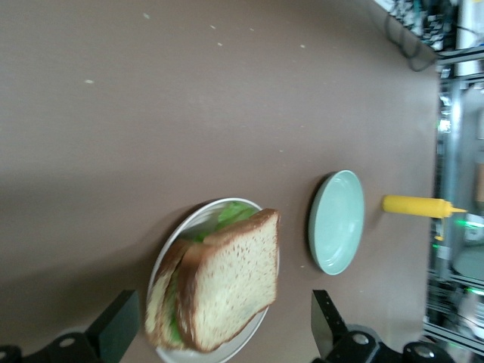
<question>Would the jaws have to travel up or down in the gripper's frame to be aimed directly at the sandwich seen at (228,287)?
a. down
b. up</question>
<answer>a</answer>
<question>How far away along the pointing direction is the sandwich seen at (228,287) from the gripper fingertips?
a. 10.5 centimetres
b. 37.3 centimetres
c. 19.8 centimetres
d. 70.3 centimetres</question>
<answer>a</answer>
